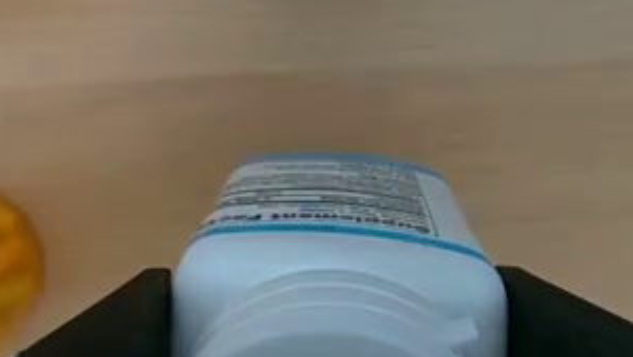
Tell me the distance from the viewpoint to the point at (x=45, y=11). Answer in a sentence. It's roughly 15.1cm from the lens.
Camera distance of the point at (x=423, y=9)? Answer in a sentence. The camera is 16.1cm from the point at (x=423, y=9).
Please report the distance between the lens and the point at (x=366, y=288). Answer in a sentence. The point at (x=366, y=288) sits about 8.9cm away.
